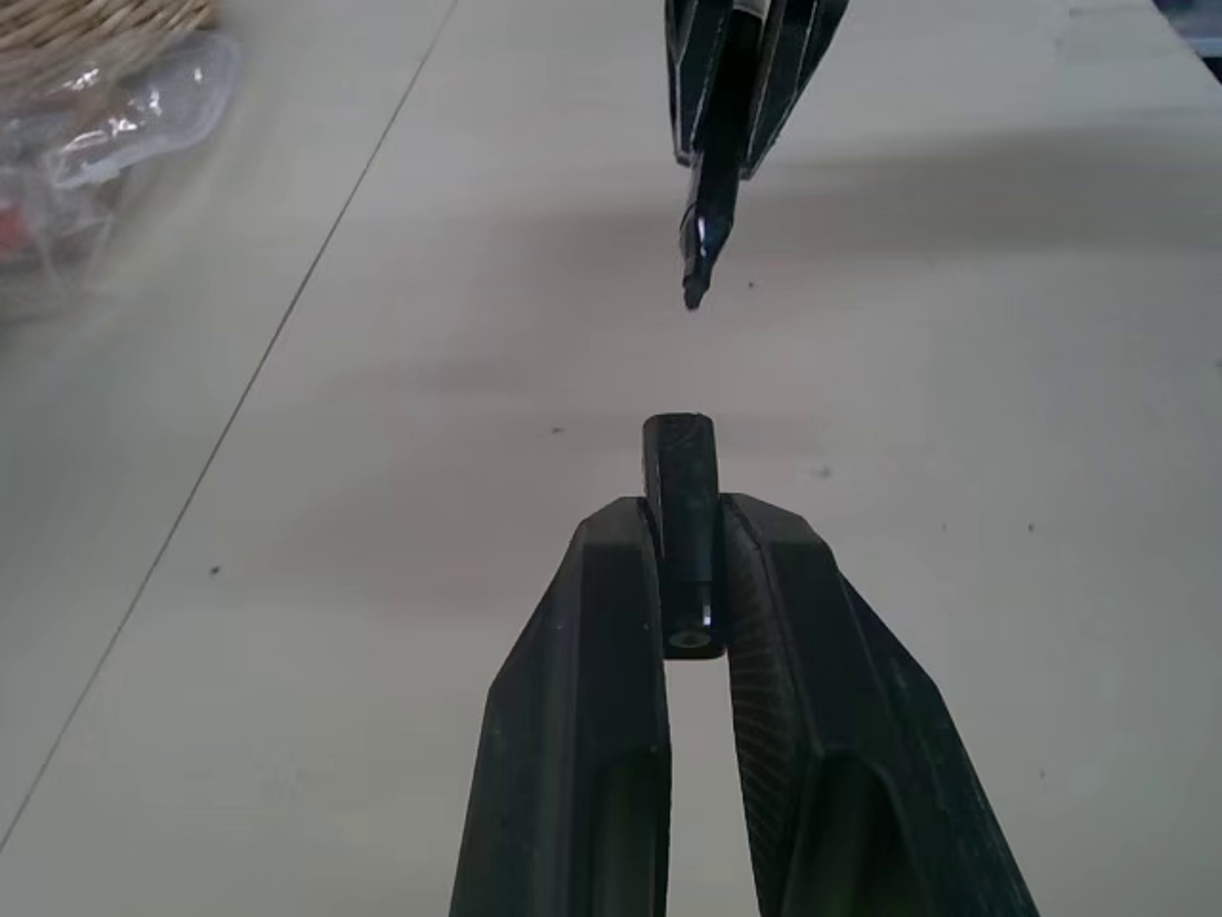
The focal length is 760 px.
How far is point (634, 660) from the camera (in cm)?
6.6
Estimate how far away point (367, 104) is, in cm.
39.6
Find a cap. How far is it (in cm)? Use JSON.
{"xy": [682, 499], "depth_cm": 9.5}
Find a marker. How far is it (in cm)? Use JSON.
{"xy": [711, 209], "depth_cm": 13.4}
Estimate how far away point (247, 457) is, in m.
0.25
